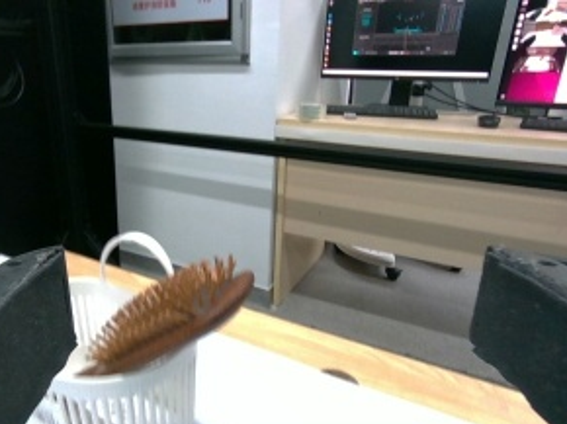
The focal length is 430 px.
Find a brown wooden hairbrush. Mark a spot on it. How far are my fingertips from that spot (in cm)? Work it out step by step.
Where the fingertips would meet: at (265, 259), depth ≈ 11.2 cm
Brown wooden hairbrush: at (196, 297), depth ≈ 26.2 cm
Ahead = object depth - fingertip depth = 26.2 - 11.2 = 15.0 cm
Right of the fingertips ≈ -3.0 cm
Down from the fingertips ≈ 3.3 cm
Straight-line distance = √(ahead² + right² + down²) = √(15.0² + (-3.0)² + 3.3²) = 15.6 cm
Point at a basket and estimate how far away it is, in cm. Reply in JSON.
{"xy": [112, 421], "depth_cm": 29.0}
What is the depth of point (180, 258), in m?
1.844
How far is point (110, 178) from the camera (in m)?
1.594
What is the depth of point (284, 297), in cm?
174.5
